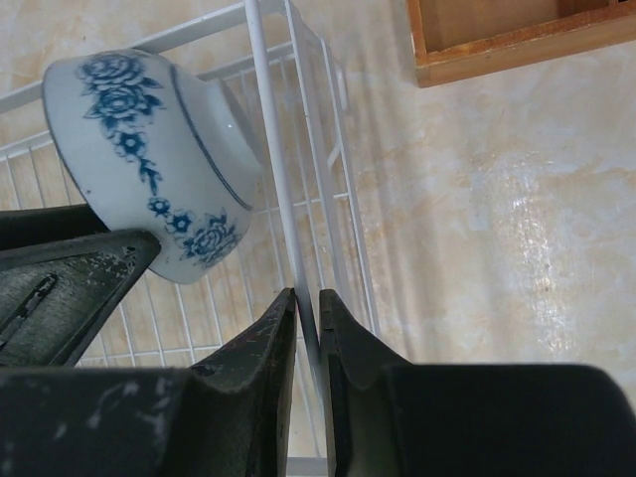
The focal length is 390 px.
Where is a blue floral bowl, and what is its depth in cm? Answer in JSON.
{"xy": [157, 144], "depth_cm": 14.2}
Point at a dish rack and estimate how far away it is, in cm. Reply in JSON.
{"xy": [290, 81], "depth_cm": 27.1}
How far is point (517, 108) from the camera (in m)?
0.234
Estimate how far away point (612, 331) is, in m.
0.236
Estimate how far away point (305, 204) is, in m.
0.281
